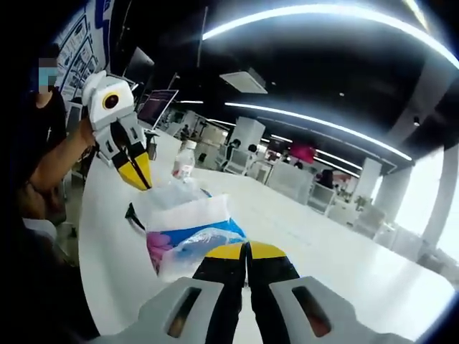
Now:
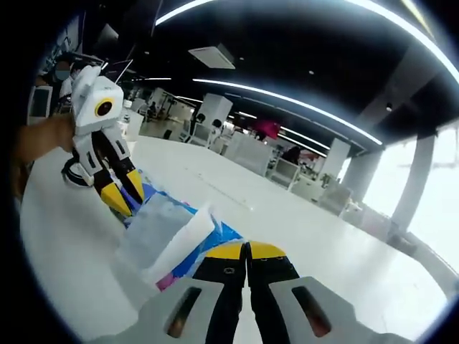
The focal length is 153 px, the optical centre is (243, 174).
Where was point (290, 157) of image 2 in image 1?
[326, 181]
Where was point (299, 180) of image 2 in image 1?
[335, 205]
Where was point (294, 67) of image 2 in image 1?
[324, 89]
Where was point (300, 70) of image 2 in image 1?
[329, 92]
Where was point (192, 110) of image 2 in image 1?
[225, 133]
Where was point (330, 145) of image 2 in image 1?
[362, 164]
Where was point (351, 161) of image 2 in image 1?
[382, 180]
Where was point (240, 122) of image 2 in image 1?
[276, 147]
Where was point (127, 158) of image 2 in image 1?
moved
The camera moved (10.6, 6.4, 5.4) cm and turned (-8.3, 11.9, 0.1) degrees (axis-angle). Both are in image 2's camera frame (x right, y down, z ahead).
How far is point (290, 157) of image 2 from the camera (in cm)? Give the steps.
In image 1: (326, 181)
Lens distortion: too large to triangulate
Depth by eye ≈ 272.9 cm
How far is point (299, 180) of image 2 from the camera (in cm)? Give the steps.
In image 1: (335, 205)
Lens distortion: too large to triangulate
Depth by eye ≈ 289.4 cm
